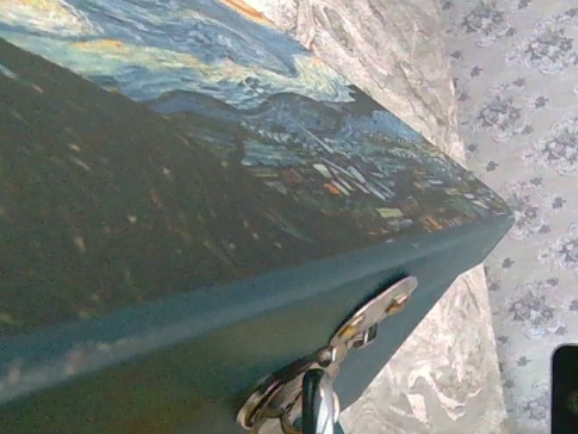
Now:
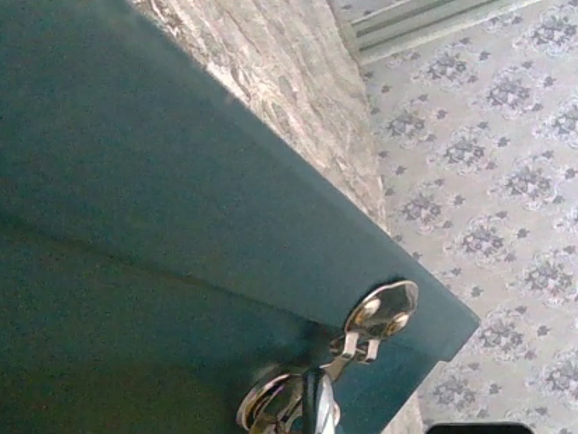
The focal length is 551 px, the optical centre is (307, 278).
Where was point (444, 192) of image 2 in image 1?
[524, 93]
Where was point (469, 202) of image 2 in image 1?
[553, 103]
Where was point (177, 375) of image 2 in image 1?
moved
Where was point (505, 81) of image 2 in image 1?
out of view
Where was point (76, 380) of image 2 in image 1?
moved
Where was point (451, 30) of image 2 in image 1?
out of view
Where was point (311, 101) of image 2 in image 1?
[370, 1]
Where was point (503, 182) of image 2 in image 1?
out of view
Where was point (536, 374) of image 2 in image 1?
out of view
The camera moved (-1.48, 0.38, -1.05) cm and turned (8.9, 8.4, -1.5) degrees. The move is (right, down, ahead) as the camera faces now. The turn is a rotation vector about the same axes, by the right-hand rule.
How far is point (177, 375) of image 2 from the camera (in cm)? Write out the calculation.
Match in image 1: it moved, so can't triangulate
Estimated depth ≈ 8.2 cm
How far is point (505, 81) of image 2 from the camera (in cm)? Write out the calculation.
Match in image 1: out of view, so can't triangulate
Estimated depth ≈ 67.6 cm
